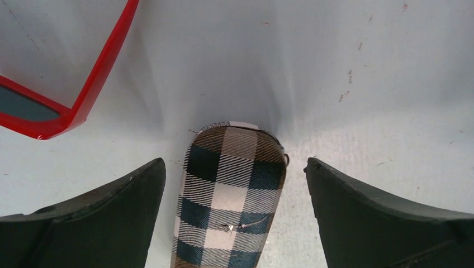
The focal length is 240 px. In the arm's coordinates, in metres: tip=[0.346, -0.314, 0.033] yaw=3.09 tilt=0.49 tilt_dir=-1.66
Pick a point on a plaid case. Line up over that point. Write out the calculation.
Plaid case: at (236, 160)
Where the gripper would land: (235, 163)
Offset right in the image ≈ 0.000 m
Offset up in the image ≈ 0.012 m
Image right, in the arm's axes = (cos(yaw), sin(yaw)) = (cos(3.09), sin(3.09)) = (-0.999, 0.052)
Image up, in the arm's axes = (-sin(yaw), cos(yaw)) = (-0.052, -0.999)
Move = offset right × image right + offset up × image up = 0.000 × (-0.999, 0.052) + 0.012 × (-0.052, -0.999) = (-0.001, -0.012) m
Target = tip + move = (0.346, -0.314) + (-0.001, -0.012) = (0.345, -0.326) m
Length of the move = √((-0.001)² + (-0.012)²) = 0.012 m
Lined up already (within 0.02 m)? 0.012 < 0.02, so yes
